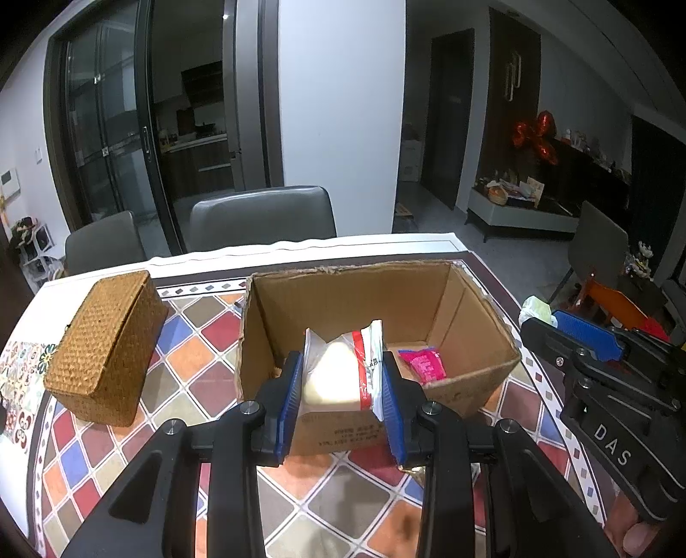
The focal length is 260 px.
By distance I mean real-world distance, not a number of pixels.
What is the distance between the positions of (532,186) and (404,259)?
240.0cm

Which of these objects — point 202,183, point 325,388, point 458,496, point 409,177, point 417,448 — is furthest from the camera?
point 409,177

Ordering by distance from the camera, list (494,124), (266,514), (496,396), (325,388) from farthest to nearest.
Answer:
1. (494,124)
2. (496,396)
3. (266,514)
4. (325,388)

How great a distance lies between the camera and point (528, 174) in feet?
6.404

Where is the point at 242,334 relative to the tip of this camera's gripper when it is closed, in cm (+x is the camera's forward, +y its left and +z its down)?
(7.1, 7.8, 0.0)

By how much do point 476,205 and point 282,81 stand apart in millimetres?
1976

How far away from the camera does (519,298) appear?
1565 millimetres

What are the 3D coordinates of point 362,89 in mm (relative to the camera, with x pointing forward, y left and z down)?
(968, -105, -949)

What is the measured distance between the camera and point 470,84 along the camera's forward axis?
1751 mm

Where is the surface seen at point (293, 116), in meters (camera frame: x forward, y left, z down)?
(1.019, 0.218, -0.812)

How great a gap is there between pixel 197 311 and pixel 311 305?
0.268 meters

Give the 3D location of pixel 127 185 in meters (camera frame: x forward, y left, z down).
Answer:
(1.263, 1.455, -0.728)

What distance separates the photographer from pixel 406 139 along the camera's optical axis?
3043 mm

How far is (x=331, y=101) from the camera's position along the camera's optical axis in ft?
3.270

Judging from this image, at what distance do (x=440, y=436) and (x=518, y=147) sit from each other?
279.0 centimetres

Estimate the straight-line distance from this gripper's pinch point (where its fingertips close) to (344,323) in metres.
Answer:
0.195

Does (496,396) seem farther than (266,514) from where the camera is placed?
Yes

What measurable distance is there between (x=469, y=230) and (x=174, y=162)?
3495 mm

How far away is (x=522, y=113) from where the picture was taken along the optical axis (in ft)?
5.222

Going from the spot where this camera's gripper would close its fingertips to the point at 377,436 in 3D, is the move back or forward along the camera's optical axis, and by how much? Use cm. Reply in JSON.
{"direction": "forward", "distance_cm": 9.9}

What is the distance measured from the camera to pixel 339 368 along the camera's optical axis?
0.115 m

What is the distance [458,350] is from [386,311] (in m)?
0.103

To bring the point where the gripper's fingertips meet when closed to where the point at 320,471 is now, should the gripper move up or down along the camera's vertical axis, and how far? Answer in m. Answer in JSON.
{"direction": "down", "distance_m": 0.166}

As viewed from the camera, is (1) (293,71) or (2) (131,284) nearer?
(2) (131,284)

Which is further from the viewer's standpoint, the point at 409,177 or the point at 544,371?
the point at 409,177

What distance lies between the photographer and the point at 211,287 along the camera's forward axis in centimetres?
48.7

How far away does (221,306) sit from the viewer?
1.471 ft
